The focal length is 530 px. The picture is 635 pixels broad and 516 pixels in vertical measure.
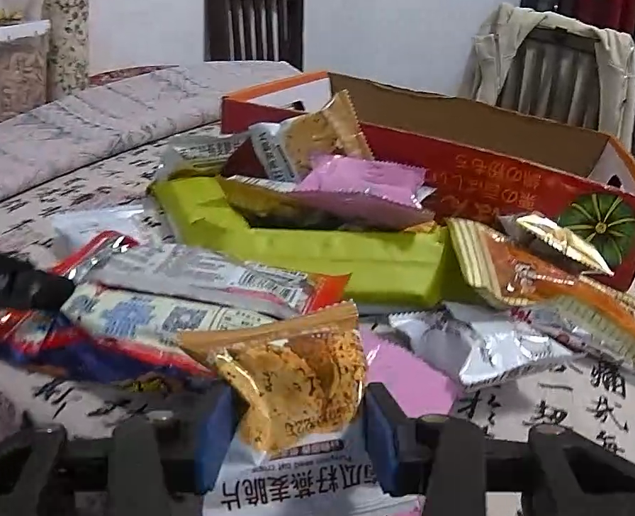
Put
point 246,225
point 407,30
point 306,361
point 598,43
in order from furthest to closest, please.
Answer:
point 407,30
point 598,43
point 246,225
point 306,361

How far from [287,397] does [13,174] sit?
38.1 centimetres

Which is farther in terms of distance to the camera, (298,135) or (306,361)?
(298,135)

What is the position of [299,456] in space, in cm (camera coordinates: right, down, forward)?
(-0.4, 4.9, 12.4)

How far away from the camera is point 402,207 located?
267 millimetres

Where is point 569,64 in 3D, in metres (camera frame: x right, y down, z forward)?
(0.742, -0.570, 1.348)

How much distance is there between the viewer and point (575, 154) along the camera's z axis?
49.8 centimetres

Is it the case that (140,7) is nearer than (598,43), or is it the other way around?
(140,7)

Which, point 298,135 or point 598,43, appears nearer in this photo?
point 298,135

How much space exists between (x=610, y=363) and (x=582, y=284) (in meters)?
0.051

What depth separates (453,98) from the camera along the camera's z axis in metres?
0.526

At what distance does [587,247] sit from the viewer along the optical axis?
26.5cm

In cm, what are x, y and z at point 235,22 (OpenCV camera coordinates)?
(-18.8, -55.3, 113.7)

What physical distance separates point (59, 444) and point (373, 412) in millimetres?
69

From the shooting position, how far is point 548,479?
0.071 meters

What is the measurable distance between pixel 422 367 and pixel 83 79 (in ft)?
2.142

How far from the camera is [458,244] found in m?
0.267

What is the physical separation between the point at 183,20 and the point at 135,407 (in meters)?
1.012

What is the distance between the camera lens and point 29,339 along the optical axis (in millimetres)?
207

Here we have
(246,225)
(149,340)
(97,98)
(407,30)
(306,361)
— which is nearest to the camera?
(306,361)

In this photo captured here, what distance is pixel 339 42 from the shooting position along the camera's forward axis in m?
1.722

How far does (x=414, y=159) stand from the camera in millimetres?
344

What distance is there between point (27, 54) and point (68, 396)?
1.743 ft
